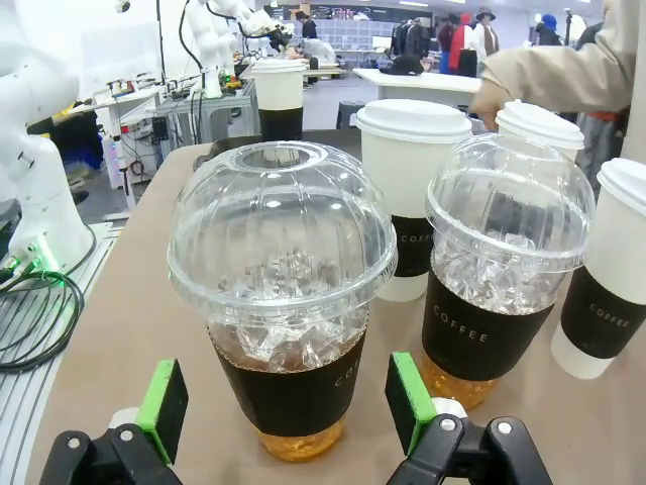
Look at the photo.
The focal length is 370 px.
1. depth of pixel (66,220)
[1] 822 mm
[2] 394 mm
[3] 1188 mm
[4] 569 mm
[4]
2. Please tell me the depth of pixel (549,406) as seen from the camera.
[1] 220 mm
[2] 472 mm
[1]
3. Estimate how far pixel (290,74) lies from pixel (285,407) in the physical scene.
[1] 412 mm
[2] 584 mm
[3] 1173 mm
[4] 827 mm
[1]
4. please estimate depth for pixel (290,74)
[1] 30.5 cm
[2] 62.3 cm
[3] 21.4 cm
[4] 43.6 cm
[4]
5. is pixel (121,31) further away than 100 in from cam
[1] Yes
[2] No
[2]
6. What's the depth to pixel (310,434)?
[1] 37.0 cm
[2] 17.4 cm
[2]
